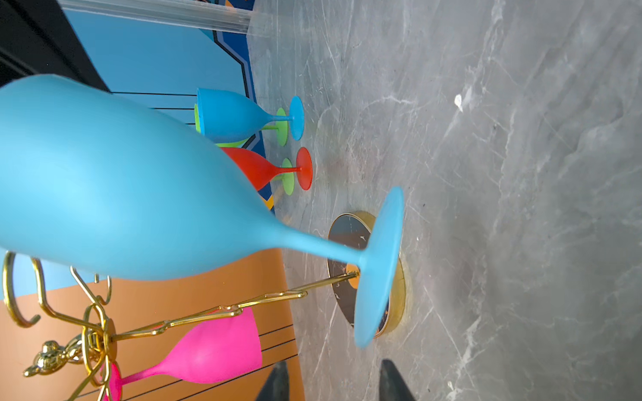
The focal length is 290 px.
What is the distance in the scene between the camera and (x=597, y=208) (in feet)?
0.53

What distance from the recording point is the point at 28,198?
11.1 centimetres

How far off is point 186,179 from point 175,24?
85.1cm

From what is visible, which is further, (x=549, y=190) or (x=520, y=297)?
(x=520, y=297)

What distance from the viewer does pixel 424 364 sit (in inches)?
11.98

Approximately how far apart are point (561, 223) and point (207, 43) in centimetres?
88.9

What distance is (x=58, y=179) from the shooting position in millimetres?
111

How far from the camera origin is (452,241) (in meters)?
0.26

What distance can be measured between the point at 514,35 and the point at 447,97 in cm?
6.2

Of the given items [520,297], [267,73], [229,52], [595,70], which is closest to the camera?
[595,70]

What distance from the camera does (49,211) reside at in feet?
0.37

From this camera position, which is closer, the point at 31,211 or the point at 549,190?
the point at 31,211

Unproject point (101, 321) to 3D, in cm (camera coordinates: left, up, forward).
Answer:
(19.6, -10.2, 26.5)

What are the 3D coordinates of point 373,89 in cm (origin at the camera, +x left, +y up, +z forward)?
(-6.2, 11.8, 33.7)

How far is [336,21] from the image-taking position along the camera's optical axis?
394 mm

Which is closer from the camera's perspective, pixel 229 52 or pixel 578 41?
pixel 578 41

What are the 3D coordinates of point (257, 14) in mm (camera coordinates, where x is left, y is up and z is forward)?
(145, 405, 701)

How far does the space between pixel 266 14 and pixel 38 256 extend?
0.65 m

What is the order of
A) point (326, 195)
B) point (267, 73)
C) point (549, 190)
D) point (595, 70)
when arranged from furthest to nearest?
point (267, 73)
point (326, 195)
point (549, 190)
point (595, 70)

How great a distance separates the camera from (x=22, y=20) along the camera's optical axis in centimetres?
14.2

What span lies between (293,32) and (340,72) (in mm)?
187

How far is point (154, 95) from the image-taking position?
742 mm

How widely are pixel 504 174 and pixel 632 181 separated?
0.07 metres
